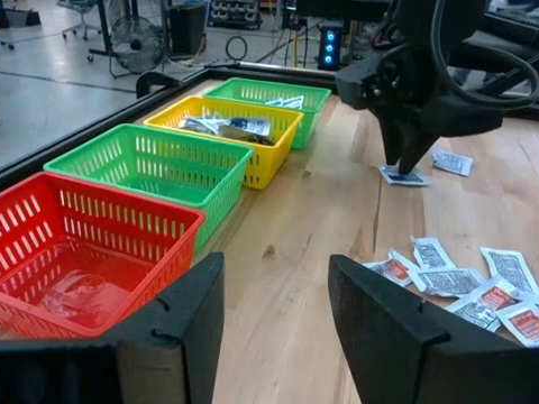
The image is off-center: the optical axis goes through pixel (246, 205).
[request] Using the camera axes x right, y down, z forward, what are the x, y, z coordinates of the white packet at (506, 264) in inches?
[reply] (9.0, 2.0, 12.4)
